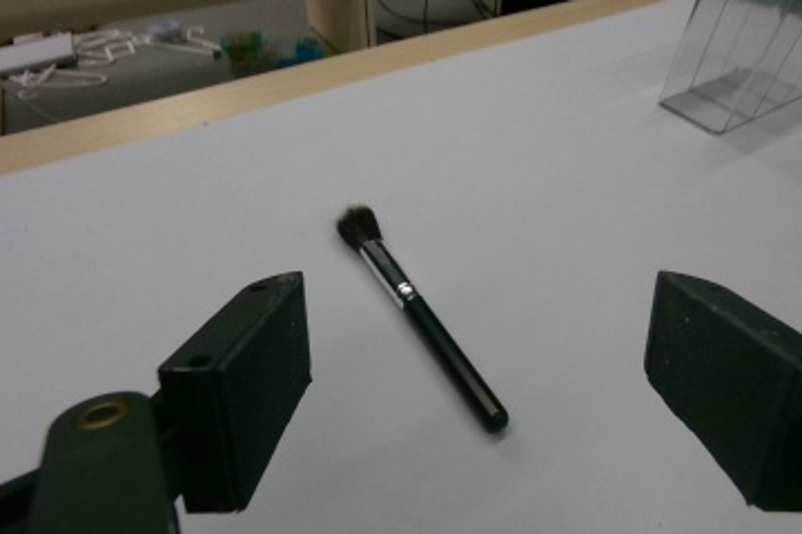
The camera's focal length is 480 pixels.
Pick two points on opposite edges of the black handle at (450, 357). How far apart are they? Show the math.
Actual span ≈ 7.4 cm
Endpoints: (409, 301), (502, 428)
Span in pixels = √((502 − 409)² + (428 − 301)²) = 157 px
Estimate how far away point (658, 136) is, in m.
0.356
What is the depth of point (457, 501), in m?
0.180
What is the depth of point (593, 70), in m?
0.427
